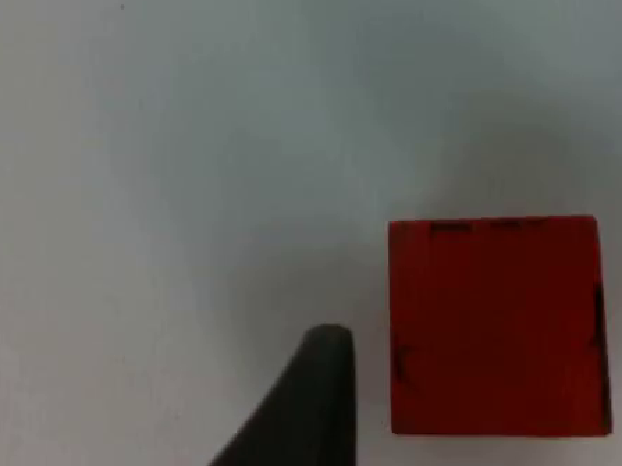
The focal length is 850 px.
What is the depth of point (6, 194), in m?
0.268
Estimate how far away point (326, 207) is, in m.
0.257
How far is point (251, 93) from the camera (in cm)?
26.8
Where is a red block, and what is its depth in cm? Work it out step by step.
Location: (498, 319)
Opposite edges: (498, 218), (501, 434)
Apparent size = √((501 − 498)² + (434 − 218)²) = 216 px
Physical size ≈ 4.8 cm
Distance from the camera = focal length × physical size / apparent size = 850 × 4.8 / 216 = 18.9 cm
